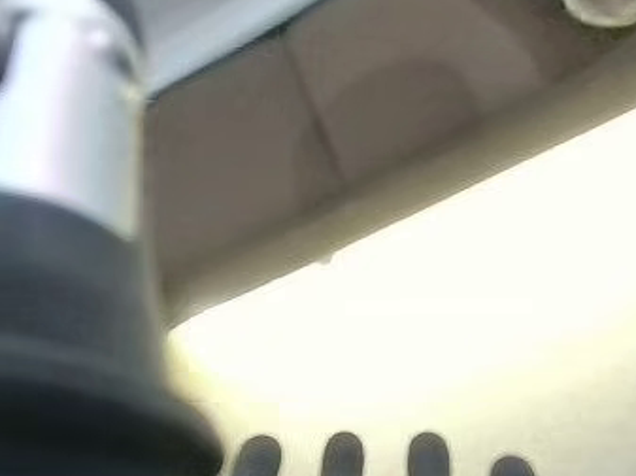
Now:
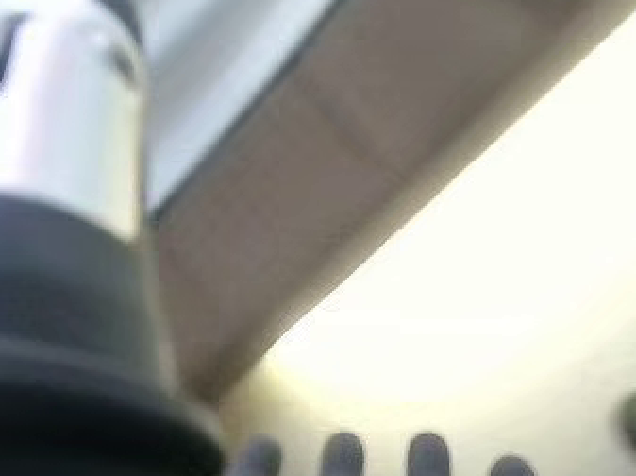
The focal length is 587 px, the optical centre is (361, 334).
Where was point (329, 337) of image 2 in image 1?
[245, 340]
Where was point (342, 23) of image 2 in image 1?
[343, 5]
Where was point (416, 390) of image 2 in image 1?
[316, 423]
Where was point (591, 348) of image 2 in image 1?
[510, 433]
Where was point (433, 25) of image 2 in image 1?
[433, 34]
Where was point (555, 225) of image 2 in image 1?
[511, 293]
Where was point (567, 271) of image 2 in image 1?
[509, 344]
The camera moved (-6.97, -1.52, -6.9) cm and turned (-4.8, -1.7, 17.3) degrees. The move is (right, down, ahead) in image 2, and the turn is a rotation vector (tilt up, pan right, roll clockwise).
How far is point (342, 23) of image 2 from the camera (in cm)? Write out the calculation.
Same point in image 1: (343, 5)
Lens distortion: too large to triangulate
Depth ~ 54.5 cm
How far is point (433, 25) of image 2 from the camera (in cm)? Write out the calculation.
Same point in image 1: (433, 34)
Lens distortion: too large to triangulate
Depth ~ 51.7 cm
